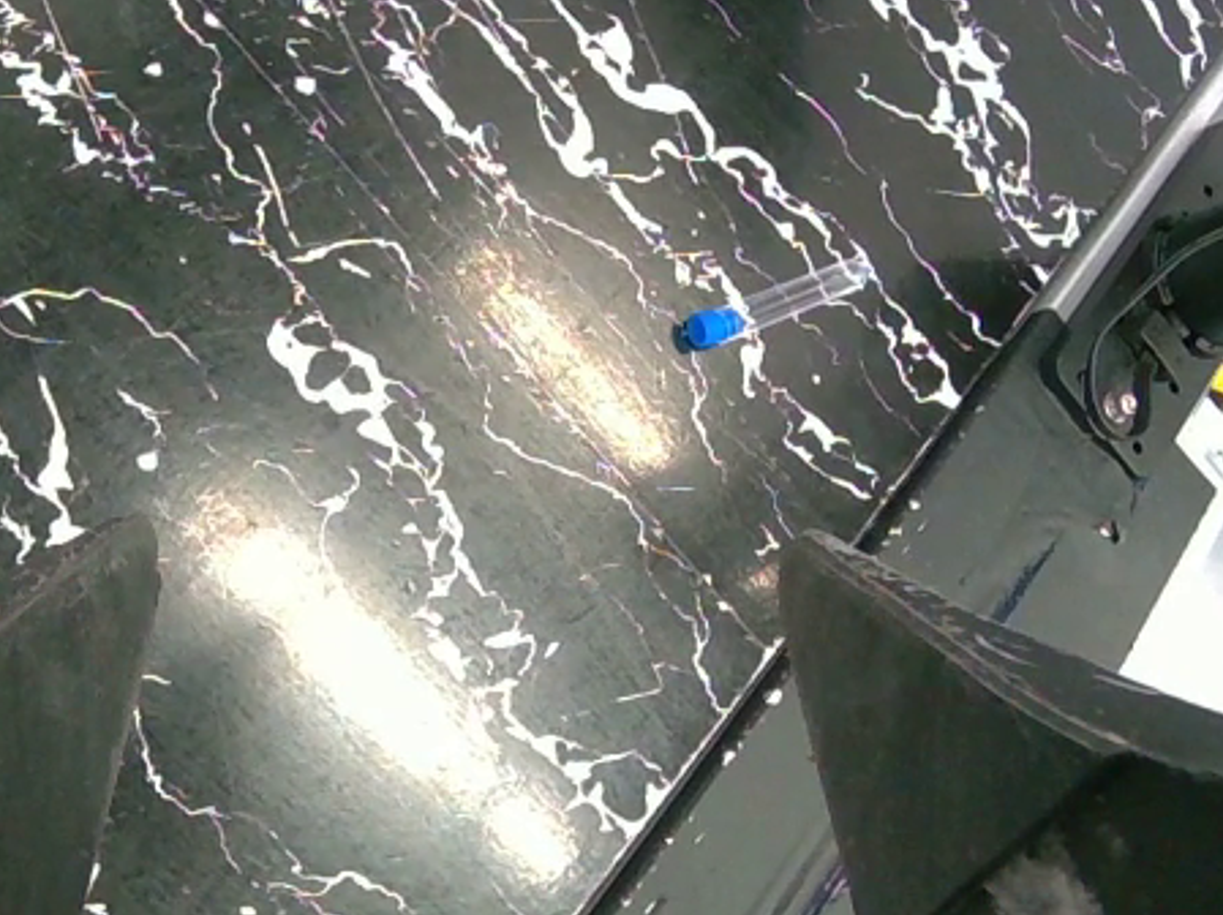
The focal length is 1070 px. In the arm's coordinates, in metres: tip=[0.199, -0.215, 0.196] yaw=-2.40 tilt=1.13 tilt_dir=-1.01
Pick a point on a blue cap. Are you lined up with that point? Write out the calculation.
Blue cap: at (709, 328)
Where the gripper would land, going straight down: (252, 608)
Gap right in the image ≈ 0.155 m
Gap up in the image ≈ 0.104 m
Image right, in the arm's axes = (cos(yaw), sin(yaw)) = (cos(-2.40), sin(-2.40)) = (-0.737, -0.675)
Image up, in the arm's axes = (-sin(yaw), cos(yaw)) = (0.675, -0.737)
Move = gap right × image right + gap up × image up = 0.155 × (-0.737, -0.675) + 0.104 × (0.675, -0.737) = (-0.044, -0.181) m
New position = tip + move = (0.199, -0.215) + (-0.044, -0.181) = (0.155, -0.396) m
Length of the move = √((-0.044)² + (-0.181)²) = 0.186 m
Lined up (within 0.02 m)? 0.186 ≥ 0.02, so no
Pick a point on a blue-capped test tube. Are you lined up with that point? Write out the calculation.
Blue-capped test tube: at (837, 281)
Where the gripper would land, going straight down: (252, 608)
Gap right in the image ≈ 0.221 m
Gap up in the image ≈ 0.134 m
Image right, in the arm's axes = (cos(yaw), sin(yaw)) = (cos(-2.40), sin(-2.40)) = (-0.737, -0.675)
Image up, in the arm's axes = (-sin(yaw), cos(yaw)) = (0.675, -0.737)
Move = gap right × image right + gap up × image up = 0.221 × (-0.737, -0.675) + 0.134 × (0.675, -0.737) = (-0.072, -0.248) m
New position = tip + move = (0.199, -0.215) + (-0.072, -0.248) = (0.127, -0.463) m
Length of the move = √((-0.072)² + (-0.248)²) = 0.258 m
Lined up (within 0.02 m)? 0.258 ≥ 0.02, so no
